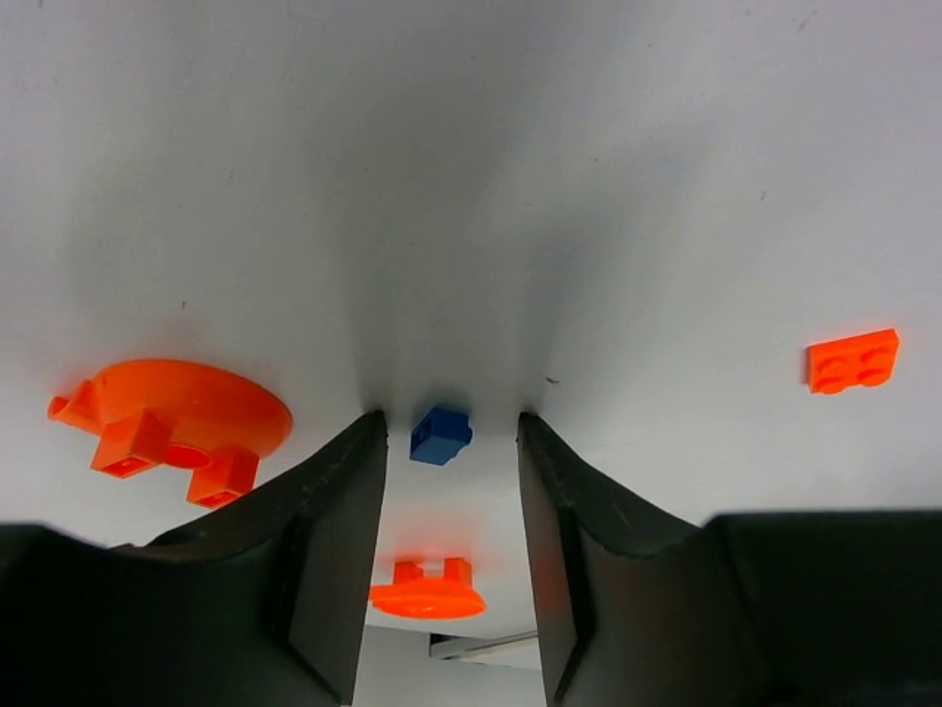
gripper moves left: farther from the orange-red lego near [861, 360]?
yes
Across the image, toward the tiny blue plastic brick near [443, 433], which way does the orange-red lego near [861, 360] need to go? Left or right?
left
